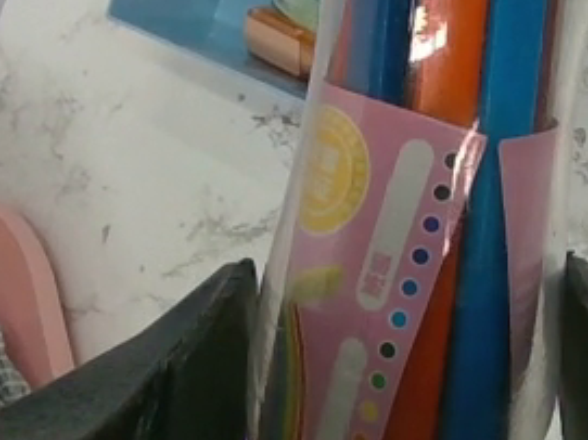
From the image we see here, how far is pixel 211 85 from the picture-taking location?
486 millimetres

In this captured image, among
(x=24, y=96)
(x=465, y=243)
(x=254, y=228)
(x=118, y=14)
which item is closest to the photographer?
(x=465, y=243)

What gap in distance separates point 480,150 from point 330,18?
31mm

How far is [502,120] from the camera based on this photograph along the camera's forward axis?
113 mm

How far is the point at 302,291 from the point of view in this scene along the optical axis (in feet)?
0.409

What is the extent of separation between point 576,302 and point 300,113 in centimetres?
33.4

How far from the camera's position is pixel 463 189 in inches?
4.48

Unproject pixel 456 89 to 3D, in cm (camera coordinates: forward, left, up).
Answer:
(11.3, -2.2, 1.8)

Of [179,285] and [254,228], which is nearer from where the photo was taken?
[254,228]

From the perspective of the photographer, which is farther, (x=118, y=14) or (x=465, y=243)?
(x=118, y=14)

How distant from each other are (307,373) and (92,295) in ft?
1.411

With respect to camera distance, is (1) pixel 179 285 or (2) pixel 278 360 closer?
(2) pixel 278 360

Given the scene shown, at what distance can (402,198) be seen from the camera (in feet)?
0.380

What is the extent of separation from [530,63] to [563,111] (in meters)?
0.011

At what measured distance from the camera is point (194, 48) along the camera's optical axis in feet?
1.354

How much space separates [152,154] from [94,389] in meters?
0.424

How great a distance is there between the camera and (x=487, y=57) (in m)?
0.112

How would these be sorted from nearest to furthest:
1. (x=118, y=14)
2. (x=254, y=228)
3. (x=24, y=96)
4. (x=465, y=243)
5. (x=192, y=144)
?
(x=465, y=243) → (x=118, y=14) → (x=254, y=228) → (x=192, y=144) → (x=24, y=96)

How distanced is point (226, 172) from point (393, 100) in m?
0.364

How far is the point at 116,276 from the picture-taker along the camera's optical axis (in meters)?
0.523

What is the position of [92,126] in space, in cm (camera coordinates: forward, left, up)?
(54.5, 12.3, 5.8)

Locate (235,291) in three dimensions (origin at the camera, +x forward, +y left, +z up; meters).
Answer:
(0.132, 0.008, -0.011)

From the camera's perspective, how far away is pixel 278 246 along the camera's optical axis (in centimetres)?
13.2
